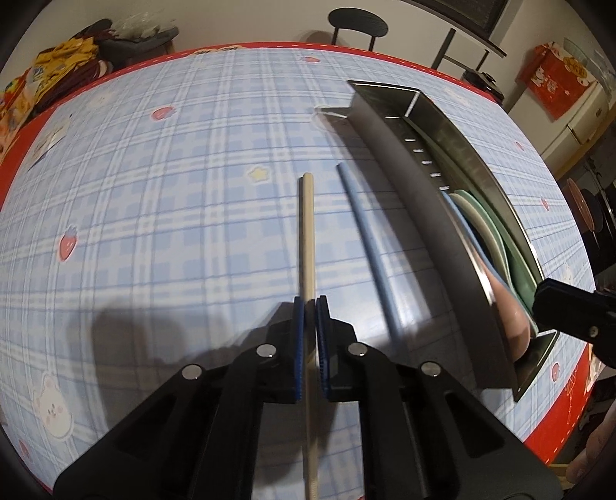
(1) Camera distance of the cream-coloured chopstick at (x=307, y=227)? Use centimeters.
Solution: Roughly 14.9 centimeters.
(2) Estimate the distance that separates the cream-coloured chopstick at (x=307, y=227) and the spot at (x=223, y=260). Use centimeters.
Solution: Roughly 5.5 centimeters.
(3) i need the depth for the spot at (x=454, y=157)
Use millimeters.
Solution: Roughly 188 millimeters.
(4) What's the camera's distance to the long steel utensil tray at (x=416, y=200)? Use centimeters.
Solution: Roughly 15.5 centimeters.
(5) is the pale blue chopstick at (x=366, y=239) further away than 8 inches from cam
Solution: Nope.
